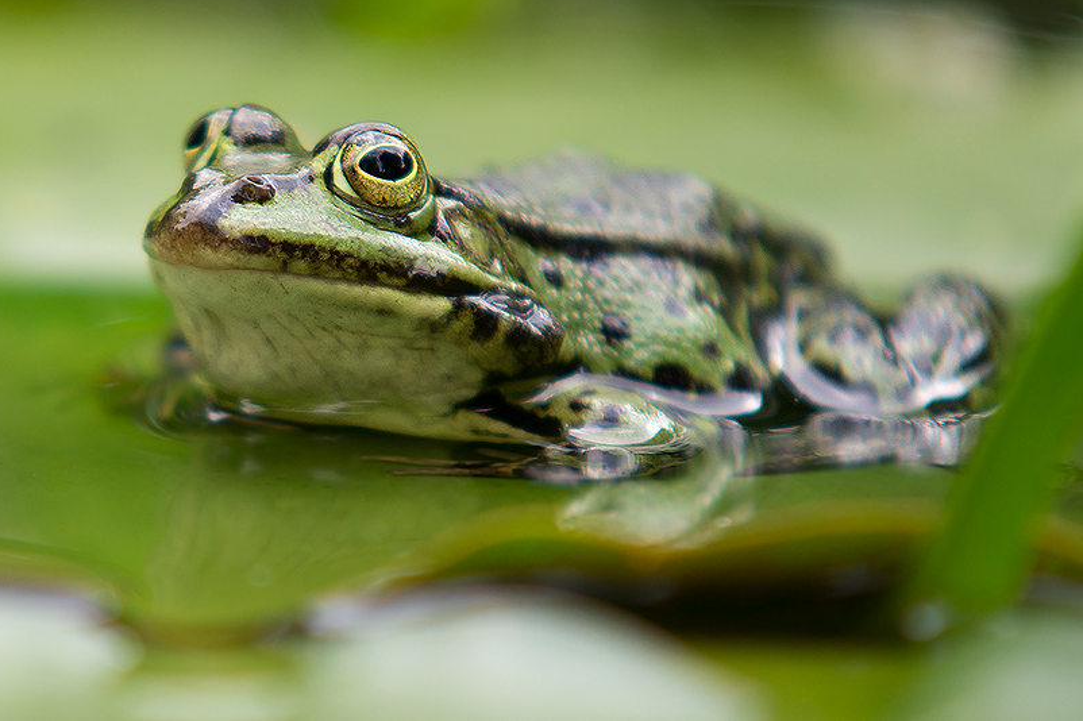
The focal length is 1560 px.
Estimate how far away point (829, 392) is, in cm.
12.1
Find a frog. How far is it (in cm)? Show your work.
Position in the image: (530, 300)
Opposite edges: (145, 246), (995, 361)
Apparent size = sqrt((995 - 145)^2 + (361 - 246)^2) = 858 px
True size: about 6.3 cm
Depth = focal length * true size / apparent size = 1560 * 6.3 / 858 = 11.5 cm
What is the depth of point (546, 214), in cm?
12.1
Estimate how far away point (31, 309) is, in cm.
13.0
